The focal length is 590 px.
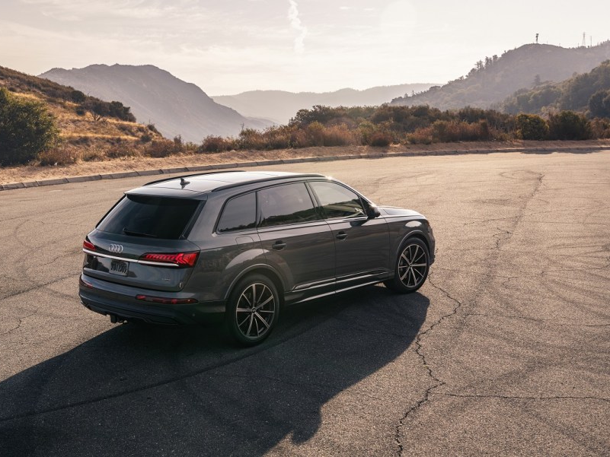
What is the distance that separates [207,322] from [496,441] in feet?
8.84

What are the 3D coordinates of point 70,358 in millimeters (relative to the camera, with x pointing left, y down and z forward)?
(2253, 1251, 5593)

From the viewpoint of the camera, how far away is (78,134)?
5168 centimetres

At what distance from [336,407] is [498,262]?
18.3 feet

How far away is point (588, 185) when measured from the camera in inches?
714

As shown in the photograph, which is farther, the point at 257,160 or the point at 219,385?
the point at 257,160

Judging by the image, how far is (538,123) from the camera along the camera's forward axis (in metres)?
37.5

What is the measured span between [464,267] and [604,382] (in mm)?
4092

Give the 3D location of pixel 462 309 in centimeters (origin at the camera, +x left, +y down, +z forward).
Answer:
(-190, 98, 708)

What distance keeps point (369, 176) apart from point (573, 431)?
16.6 meters

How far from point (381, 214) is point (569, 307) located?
2.51 metres

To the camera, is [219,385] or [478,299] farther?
[478,299]

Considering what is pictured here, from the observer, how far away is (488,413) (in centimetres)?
451

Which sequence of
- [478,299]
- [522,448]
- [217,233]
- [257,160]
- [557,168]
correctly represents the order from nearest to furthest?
[522,448]
[217,233]
[478,299]
[557,168]
[257,160]

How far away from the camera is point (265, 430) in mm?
4222

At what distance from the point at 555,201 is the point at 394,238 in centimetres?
943

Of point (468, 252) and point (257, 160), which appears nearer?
point (468, 252)

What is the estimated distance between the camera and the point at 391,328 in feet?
21.3

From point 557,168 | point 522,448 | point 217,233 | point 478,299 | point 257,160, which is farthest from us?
point 257,160

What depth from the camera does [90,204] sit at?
15.4 meters

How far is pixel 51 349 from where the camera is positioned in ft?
19.1

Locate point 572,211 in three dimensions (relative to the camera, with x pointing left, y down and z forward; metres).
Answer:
(-6.22, -0.39, 13.75)

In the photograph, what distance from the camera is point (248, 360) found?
18.3 ft
